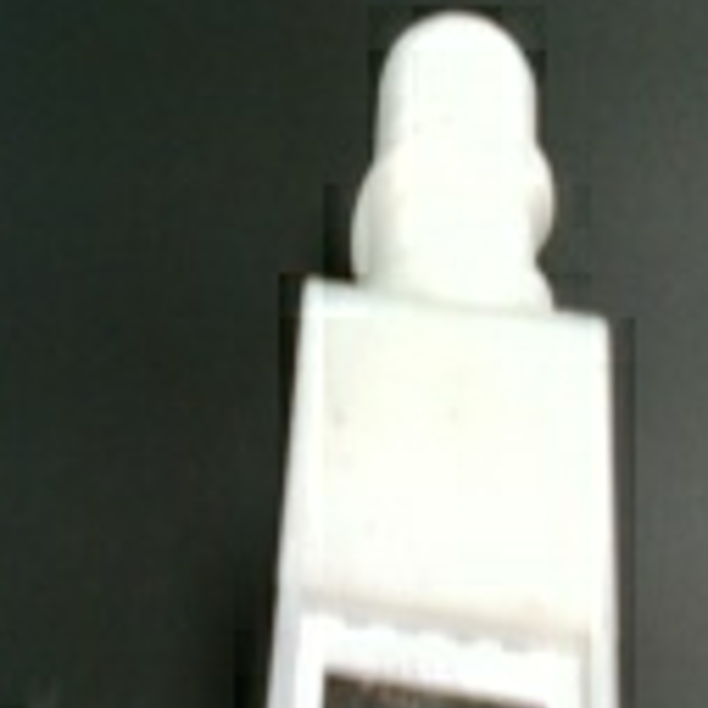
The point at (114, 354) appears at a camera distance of 5 in.
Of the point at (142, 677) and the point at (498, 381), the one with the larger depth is the point at (142, 677).
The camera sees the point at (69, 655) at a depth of 4 in.
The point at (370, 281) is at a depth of 4 in.
